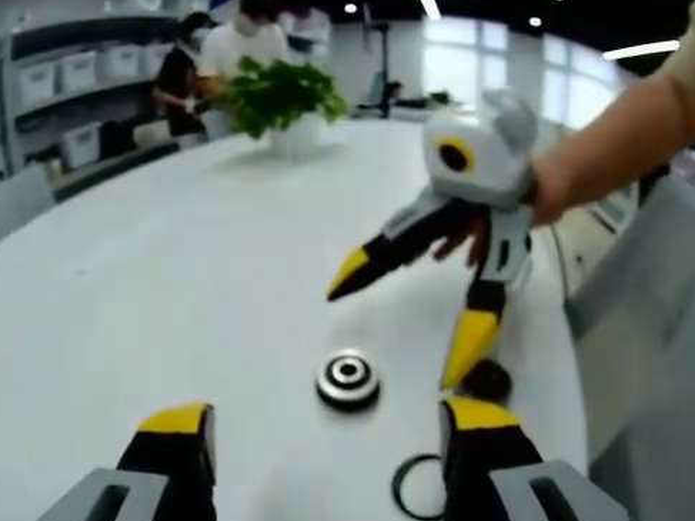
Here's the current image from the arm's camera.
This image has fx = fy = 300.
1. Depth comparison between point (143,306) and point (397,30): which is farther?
Point (397,30), by depth.
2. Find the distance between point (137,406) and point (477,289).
Somewhere around 248 millimeters.
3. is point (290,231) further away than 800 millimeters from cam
No.
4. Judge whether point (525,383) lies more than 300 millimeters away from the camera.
No.
